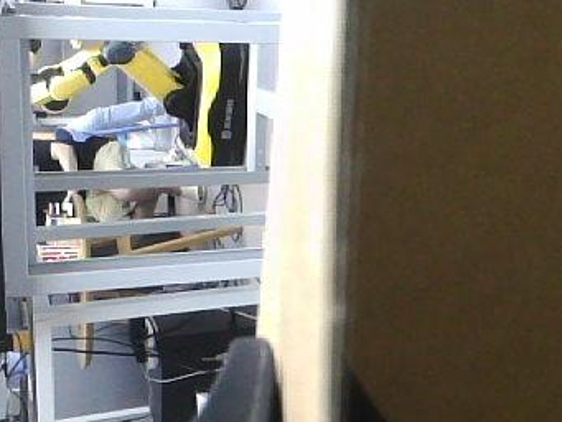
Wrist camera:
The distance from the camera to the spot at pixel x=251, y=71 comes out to 8.5ft.
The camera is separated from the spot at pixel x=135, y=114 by 9.8ft.
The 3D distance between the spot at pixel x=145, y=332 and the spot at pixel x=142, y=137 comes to 3.9ft.
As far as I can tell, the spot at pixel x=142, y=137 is 10.0ft from the camera.
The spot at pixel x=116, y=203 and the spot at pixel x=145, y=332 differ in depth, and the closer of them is the spot at pixel x=145, y=332.
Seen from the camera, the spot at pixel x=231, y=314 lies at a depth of 7.1ft.
